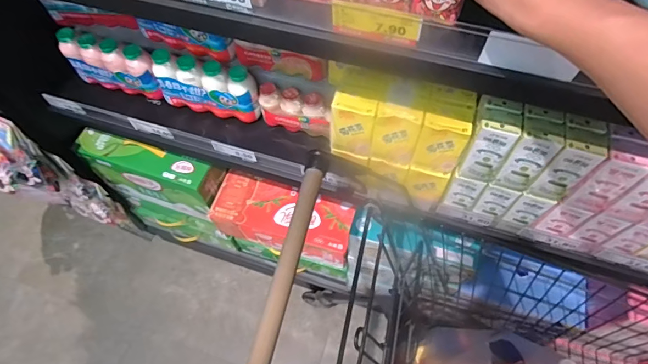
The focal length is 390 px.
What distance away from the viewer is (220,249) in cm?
126.9

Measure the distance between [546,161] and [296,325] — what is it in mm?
1005

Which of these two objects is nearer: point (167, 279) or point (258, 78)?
point (258, 78)

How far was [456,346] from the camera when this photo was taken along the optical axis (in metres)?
0.78

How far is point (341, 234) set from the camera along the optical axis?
3.017ft

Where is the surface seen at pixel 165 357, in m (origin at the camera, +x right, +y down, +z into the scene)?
(-0.493, 0.546, 1.220)

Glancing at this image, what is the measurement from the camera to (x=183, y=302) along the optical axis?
132.9 cm

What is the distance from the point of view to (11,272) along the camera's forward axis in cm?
132.1

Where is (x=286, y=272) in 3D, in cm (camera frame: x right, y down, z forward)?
(-4.6, 11.0, 47.7)

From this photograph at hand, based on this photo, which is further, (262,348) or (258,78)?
(258,78)

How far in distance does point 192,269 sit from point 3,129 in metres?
0.78

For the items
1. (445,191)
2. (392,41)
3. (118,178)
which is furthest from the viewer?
(118,178)

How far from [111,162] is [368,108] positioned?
2.216 ft

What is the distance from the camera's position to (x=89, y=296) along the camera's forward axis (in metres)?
1.30

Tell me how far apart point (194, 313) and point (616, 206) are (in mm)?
1201

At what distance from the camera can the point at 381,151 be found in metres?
0.62

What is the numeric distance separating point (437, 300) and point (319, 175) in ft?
1.74

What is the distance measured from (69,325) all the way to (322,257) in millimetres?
888

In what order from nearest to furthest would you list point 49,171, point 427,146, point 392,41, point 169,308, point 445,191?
point 392,41, point 427,146, point 445,191, point 49,171, point 169,308

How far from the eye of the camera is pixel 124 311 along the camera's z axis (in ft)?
4.20

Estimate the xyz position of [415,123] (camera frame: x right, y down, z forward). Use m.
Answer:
(0.127, -0.081, 0.547)

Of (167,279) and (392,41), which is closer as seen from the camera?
(392,41)

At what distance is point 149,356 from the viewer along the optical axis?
121.2 cm
